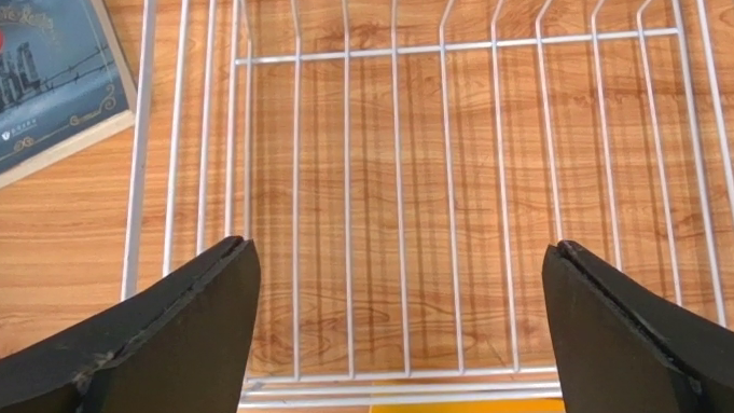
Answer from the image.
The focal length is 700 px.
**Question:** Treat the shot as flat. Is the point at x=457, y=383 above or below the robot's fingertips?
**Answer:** below

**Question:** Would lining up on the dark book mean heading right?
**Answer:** no

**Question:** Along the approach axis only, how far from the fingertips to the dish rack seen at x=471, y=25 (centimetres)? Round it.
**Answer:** 27 centimetres

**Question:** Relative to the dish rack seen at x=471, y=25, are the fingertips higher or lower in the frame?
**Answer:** lower

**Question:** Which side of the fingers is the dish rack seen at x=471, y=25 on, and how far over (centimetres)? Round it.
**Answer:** 5 centimetres right

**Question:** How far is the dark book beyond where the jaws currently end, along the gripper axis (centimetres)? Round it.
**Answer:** 26 centimetres

